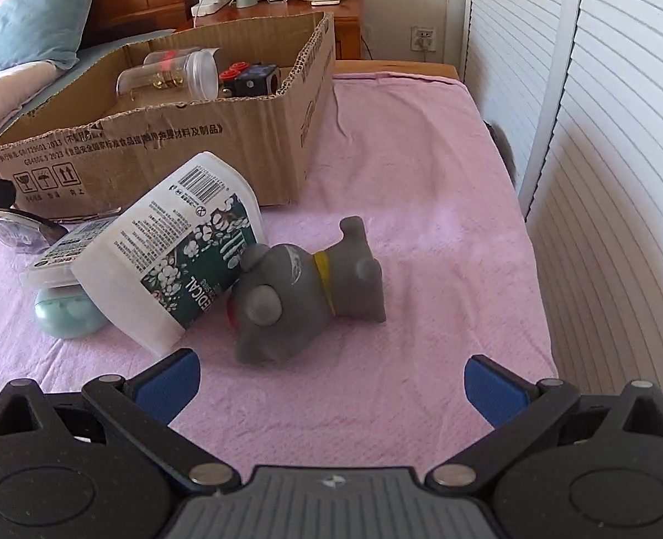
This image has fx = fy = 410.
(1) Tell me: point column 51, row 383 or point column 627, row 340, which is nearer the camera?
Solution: point column 51, row 383
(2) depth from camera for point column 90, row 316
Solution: 19.3cm
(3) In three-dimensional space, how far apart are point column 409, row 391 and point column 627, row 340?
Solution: 33.1cm
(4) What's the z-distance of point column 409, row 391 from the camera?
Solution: 17.0cm
